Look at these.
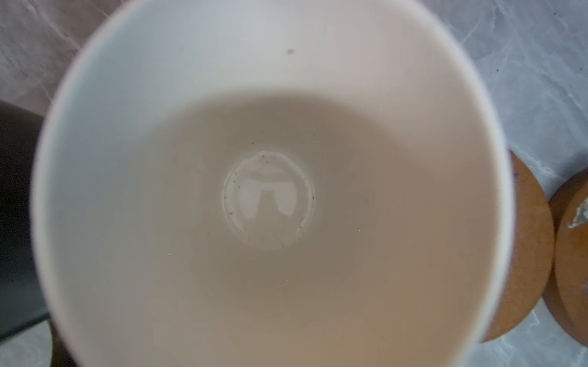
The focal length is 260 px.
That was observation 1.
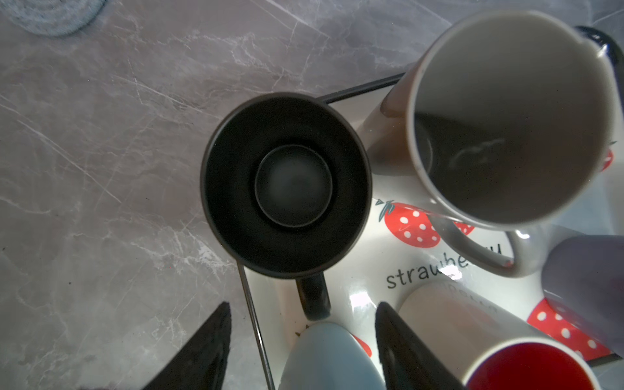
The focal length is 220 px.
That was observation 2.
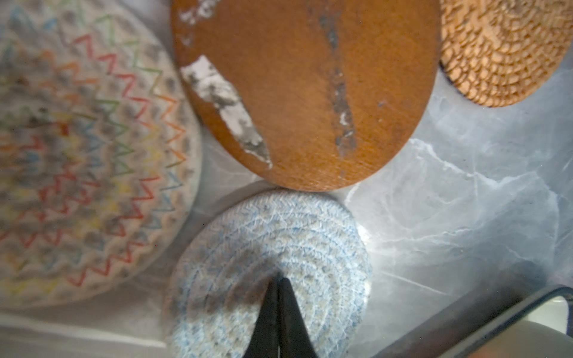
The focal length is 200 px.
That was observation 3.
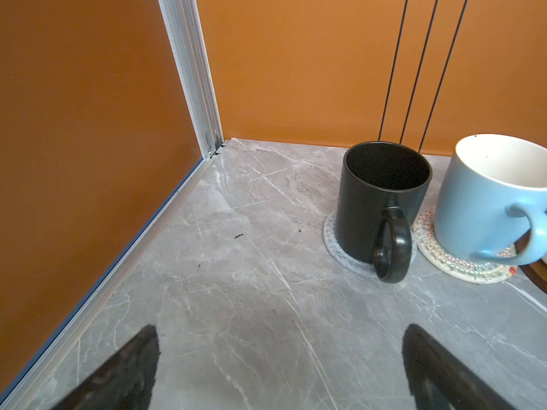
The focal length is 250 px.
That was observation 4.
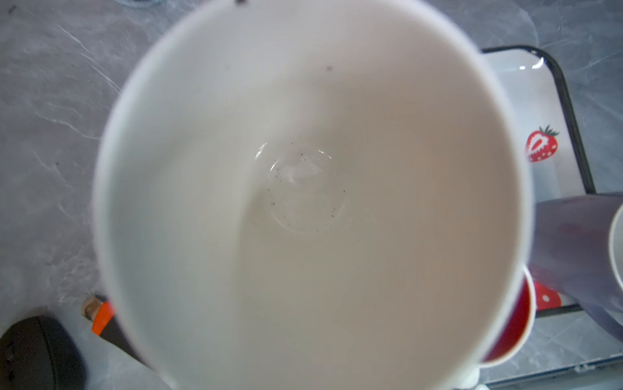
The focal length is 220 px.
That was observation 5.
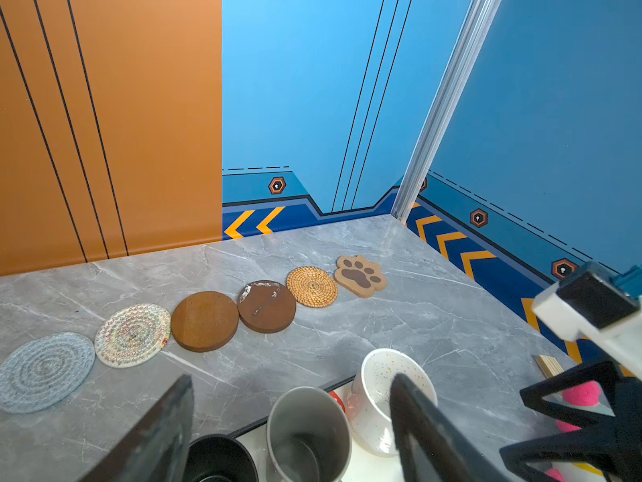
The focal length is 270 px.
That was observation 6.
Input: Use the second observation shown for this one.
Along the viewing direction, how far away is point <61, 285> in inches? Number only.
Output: 8
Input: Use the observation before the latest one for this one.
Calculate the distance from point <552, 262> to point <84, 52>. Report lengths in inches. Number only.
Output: 21
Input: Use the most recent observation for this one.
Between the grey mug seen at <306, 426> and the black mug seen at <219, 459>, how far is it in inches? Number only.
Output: 4
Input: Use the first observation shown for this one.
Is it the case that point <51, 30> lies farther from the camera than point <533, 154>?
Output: No
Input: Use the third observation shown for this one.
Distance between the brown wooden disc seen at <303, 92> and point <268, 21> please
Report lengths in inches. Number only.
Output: 1
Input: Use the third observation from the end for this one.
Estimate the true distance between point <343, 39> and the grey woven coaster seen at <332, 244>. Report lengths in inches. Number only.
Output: 12
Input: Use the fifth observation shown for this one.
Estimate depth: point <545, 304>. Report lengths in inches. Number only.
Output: 9
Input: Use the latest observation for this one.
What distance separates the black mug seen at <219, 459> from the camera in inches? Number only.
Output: 11
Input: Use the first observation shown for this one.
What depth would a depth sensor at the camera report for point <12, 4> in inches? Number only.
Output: 6
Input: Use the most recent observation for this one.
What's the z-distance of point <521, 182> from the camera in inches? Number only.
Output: 26
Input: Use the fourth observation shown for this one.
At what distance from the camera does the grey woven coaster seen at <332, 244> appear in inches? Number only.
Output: 12
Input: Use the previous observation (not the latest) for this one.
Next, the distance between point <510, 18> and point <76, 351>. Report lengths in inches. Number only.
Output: 24
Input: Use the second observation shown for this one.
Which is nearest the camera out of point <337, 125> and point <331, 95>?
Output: point <337, 125>
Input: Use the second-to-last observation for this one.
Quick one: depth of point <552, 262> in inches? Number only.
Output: 8
